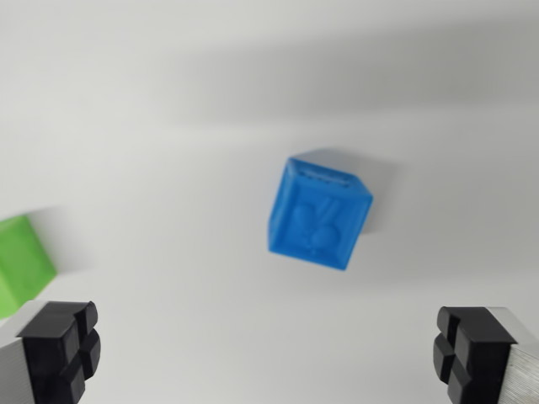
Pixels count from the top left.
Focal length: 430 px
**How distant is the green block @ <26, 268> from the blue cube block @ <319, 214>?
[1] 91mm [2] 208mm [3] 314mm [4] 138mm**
2

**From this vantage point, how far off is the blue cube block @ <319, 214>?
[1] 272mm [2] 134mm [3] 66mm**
1

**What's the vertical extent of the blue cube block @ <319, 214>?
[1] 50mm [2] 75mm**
1

